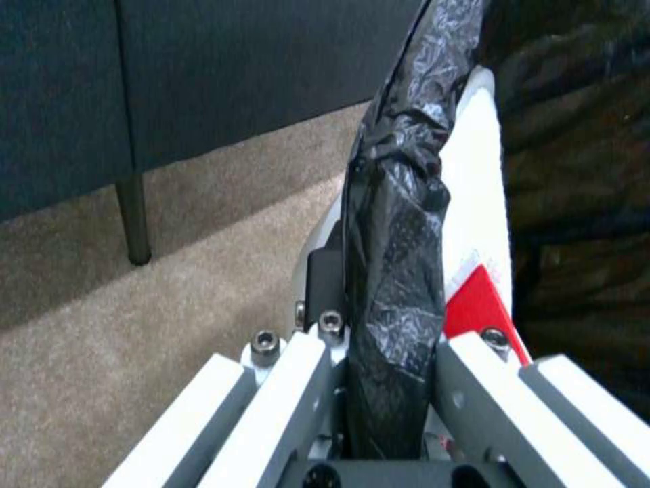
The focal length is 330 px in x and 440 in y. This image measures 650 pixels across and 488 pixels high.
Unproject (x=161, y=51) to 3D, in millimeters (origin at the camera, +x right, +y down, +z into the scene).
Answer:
(-117, -103, 238)

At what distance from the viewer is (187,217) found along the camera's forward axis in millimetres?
514

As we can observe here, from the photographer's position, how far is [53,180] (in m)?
0.249

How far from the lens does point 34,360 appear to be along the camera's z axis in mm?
400

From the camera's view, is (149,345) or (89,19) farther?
(149,345)

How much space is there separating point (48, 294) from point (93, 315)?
58 mm

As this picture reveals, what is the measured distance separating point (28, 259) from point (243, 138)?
1.077 feet

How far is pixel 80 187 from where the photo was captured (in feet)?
0.878

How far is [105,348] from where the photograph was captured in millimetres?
426

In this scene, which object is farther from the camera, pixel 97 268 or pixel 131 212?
pixel 97 268

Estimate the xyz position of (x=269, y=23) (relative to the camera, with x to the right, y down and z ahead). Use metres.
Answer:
(-0.046, -0.140, 0.282)

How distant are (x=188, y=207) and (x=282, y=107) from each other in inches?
9.54

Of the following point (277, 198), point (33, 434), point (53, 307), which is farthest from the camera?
point (277, 198)

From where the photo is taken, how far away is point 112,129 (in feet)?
0.829

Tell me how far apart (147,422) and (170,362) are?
5.9cm

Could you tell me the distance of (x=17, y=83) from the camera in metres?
0.196

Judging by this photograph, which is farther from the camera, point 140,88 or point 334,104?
point 334,104

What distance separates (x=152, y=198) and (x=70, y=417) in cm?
24.0

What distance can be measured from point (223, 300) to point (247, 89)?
26.0 centimetres

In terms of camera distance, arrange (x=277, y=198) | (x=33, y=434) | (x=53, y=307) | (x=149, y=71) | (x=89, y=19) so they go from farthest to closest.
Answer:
1. (x=277, y=198)
2. (x=53, y=307)
3. (x=33, y=434)
4. (x=149, y=71)
5. (x=89, y=19)

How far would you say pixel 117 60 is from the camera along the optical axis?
0.223m

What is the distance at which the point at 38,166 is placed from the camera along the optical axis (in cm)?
23.5

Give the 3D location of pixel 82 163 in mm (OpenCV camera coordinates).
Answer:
(-187, -46, 255)
